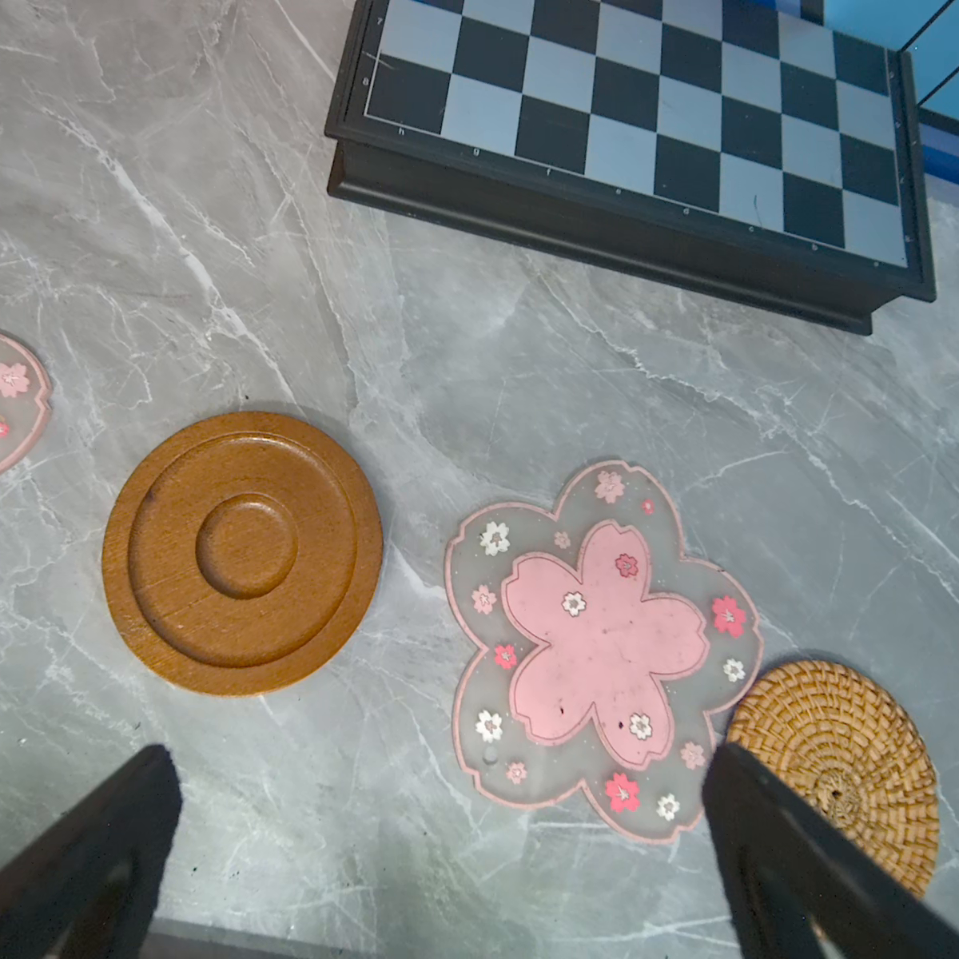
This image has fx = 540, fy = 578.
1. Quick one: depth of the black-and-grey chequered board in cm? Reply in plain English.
The black-and-grey chequered board sits 28.4 centimetres from the camera.
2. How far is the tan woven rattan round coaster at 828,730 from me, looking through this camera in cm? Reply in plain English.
From the viewpoint of this photo, the tan woven rattan round coaster at 828,730 is 24.9 centimetres away.
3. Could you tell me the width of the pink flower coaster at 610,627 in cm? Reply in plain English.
From the image, the width of the pink flower coaster at 610,627 is estimated at 14.7 centimetres.
